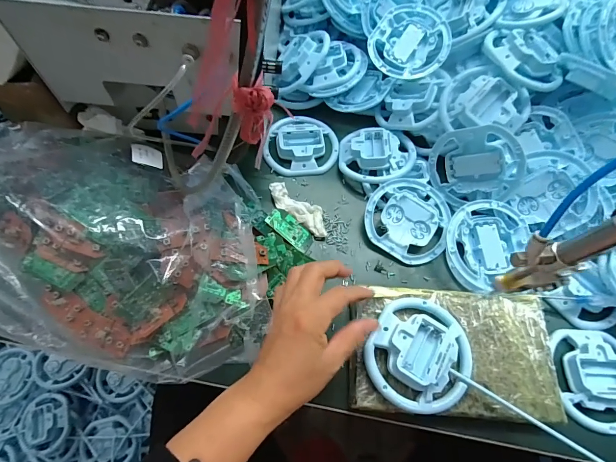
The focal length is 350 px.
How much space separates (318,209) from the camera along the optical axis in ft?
1.419

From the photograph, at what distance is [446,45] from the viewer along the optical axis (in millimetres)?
458

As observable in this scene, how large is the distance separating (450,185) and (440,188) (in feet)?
0.041

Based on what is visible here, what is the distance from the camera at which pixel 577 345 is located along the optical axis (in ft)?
1.243

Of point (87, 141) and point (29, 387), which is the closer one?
point (87, 141)

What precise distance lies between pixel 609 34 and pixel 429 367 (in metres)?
0.427

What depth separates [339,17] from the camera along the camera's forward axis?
48.1 cm

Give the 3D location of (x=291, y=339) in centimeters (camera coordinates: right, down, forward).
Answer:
(-1.3, 8.7, 28.1)

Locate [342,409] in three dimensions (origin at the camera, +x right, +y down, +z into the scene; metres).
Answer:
(0.034, 0.175, 0.345)

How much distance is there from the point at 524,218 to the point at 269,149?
0.332 meters

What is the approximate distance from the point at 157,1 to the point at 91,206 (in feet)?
0.691

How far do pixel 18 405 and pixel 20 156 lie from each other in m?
0.562

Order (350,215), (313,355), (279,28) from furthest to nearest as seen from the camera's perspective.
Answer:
(279,28) → (350,215) → (313,355)

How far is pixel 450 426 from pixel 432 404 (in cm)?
6.7

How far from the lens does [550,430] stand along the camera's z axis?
32.2 cm

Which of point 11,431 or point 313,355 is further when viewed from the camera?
point 11,431

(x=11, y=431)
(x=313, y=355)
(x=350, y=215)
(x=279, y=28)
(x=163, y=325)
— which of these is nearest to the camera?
(x=313, y=355)

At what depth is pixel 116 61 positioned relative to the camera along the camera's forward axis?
1.081 ft

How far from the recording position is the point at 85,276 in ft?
1.219

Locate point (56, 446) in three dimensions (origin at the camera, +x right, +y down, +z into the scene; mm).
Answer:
(-461, 395, 643)

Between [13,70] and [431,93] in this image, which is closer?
[13,70]

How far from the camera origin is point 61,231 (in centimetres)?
36.9

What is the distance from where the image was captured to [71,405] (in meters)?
0.700
